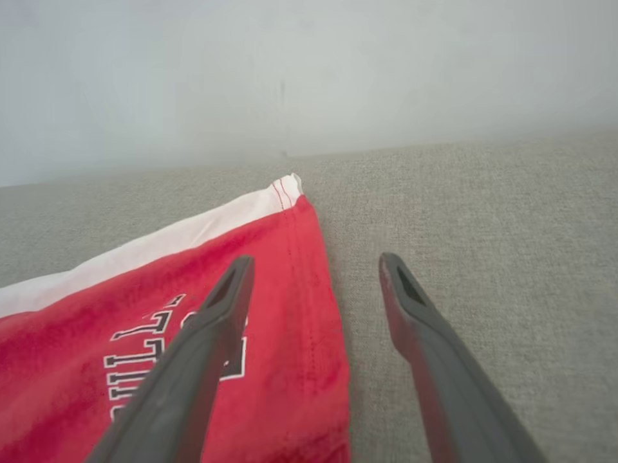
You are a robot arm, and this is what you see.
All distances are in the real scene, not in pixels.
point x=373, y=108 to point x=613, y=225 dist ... 26.7 centimetres
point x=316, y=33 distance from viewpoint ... 32.9 centimetres
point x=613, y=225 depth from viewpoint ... 15.6 centimetres
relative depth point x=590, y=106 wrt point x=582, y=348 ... 18.7 centimetres
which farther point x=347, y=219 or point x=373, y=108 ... point x=373, y=108
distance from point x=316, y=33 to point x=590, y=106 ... 28.8 centimetres
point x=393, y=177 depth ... 23.7 centimetres
